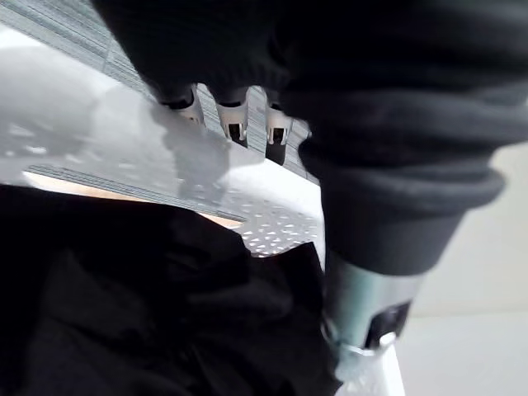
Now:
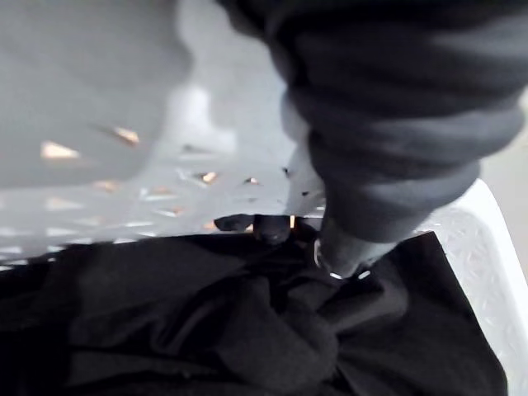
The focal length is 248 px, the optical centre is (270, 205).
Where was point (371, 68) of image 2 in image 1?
on the gripper
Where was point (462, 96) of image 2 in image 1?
on the gripper
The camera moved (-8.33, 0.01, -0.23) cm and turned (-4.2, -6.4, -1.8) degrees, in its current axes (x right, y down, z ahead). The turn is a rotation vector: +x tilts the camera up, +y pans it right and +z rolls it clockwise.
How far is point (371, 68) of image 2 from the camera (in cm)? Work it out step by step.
Same point in image 1: it moves with the camera, so can't triangulate
Estimated depth: about 4.4 cm
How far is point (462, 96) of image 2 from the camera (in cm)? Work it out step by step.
Same point in image 1: it moves with the camera, so can't triangulate
Estimated depth: about 4.5 cm
